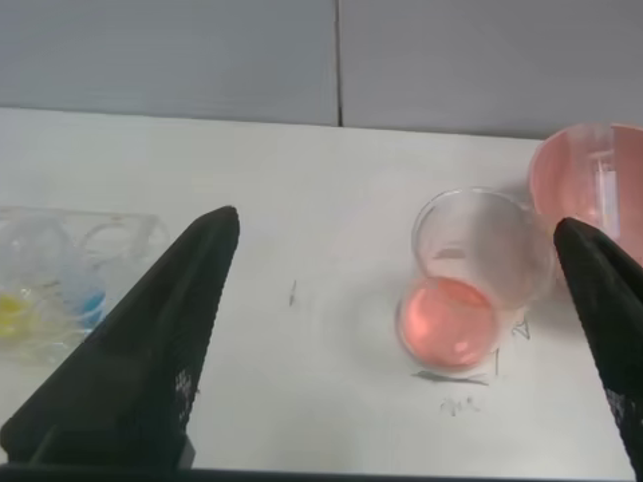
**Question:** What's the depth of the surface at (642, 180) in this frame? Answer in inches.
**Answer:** Roughly 12.9 inches from the viewpoint.

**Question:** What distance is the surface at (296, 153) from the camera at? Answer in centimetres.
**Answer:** 42.1 centimetres, roughly.

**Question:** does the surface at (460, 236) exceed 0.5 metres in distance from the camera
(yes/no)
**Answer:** no

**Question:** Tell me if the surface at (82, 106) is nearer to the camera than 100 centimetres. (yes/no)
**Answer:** yes

